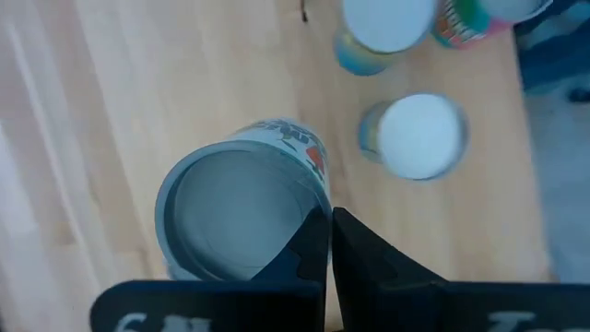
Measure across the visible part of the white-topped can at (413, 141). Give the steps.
True size ≈ 6.4 cm
Edge pixels: (413, 94), (413, 179)
Size in the image = 179 − 94 = 85 px
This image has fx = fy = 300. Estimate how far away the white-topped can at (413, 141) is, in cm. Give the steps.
Depth = focal length × true size ÷ size in the image = 300 × 6.4 ÷ 85 = 22.6 cm
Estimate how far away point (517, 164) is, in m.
0.324
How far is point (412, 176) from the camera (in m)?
0.230
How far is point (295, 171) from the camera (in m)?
0.107
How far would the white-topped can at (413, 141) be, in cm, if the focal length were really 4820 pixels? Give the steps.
Depth = focal length × true size ÷ size in the image = 4820 × 6.4 ÷ 85 = 362.9 cm
